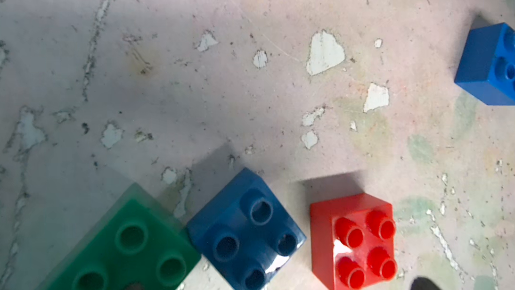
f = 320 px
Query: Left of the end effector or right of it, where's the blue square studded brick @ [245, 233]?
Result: The answer is left.
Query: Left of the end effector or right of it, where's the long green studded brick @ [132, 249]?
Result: The answer is left.
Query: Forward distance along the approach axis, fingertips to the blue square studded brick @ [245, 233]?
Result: Roughly 2.0cm.
